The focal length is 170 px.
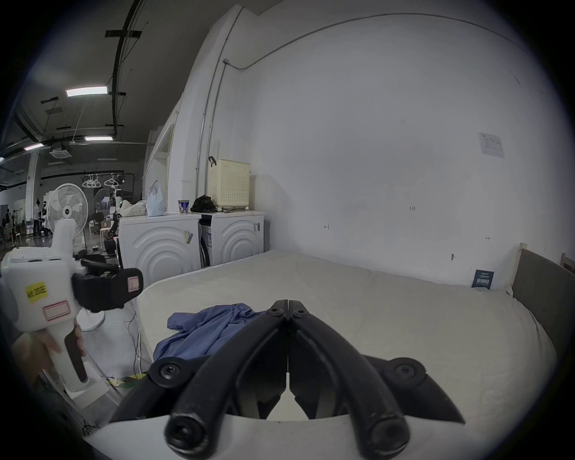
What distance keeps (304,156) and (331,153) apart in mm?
260

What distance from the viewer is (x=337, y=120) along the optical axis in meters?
1.169

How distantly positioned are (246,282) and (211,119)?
2111 mm

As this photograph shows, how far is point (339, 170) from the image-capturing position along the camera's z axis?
1227 millimetres

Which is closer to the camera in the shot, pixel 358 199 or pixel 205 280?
pixel 205 280

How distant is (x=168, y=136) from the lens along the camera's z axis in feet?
8.162

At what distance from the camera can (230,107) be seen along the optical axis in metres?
1.937

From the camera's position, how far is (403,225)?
0.973 metres

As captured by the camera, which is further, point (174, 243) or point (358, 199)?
point (358, 199)

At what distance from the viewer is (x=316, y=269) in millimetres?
1071

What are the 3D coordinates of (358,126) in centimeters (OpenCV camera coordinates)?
(54.2, -80.0, 107.8)

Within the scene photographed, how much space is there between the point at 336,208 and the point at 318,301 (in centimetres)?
80.2

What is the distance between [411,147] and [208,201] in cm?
166.2

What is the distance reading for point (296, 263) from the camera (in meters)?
1.183

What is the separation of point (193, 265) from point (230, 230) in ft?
1.311

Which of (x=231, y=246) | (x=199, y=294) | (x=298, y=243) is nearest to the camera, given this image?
(x=199, y=294)

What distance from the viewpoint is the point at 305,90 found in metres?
1.298

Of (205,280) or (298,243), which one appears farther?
(298,243)

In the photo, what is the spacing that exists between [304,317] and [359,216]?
120.8 centimetres

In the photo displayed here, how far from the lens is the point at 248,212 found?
4.802 feet

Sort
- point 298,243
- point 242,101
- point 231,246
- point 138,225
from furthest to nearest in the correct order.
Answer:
point 242,101 > point 298,243 > point 231,246 > point 138,225

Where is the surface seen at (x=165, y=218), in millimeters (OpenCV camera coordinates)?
(-768, -77, 891)

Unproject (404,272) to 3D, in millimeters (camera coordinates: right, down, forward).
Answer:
(807, 295, 977)
